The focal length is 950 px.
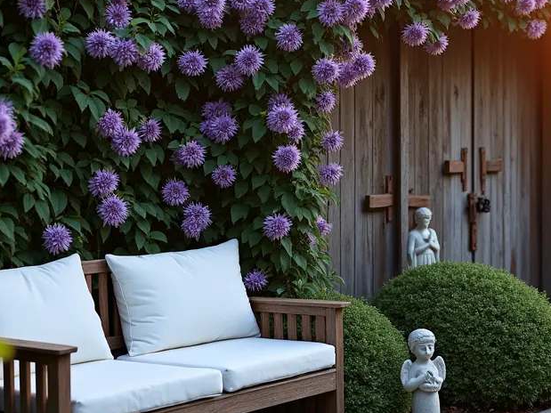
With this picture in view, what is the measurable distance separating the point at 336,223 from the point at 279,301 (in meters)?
1.38

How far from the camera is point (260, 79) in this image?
4.43m

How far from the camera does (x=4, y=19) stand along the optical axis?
12.3 ft

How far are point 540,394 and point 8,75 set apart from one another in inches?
118

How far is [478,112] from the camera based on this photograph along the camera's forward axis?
22.3 feet

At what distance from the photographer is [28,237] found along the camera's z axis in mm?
3803

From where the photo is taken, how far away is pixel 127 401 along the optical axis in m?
3.19

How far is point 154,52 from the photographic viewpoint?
4.10m

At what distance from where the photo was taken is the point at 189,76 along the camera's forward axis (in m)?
4.35

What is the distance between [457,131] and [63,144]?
336 centimetres

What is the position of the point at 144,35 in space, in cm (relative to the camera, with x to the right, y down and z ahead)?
(-56, -74, 412)

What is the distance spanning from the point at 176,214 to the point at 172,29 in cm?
84

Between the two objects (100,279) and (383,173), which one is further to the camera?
(383,173)

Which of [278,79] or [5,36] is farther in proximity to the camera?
[278,79]

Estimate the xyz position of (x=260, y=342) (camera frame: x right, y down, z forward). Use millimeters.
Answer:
(-64, 582, 4112)

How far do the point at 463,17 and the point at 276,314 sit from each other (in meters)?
2.21

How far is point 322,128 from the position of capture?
4794mm

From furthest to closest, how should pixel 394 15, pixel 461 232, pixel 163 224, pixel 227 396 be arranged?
pixel 461 232 > pixel 394 15 > pixel 163 224 > pixel 227 396

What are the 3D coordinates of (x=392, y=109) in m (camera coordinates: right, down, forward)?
(0.73, -0.61, 5.94)

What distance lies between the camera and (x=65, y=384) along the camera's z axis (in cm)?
299

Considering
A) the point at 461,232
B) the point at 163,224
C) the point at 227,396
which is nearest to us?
the point at 227,396

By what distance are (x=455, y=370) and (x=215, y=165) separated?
1.56 metres

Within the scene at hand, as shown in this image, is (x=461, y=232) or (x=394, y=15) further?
(x=461, y=232)
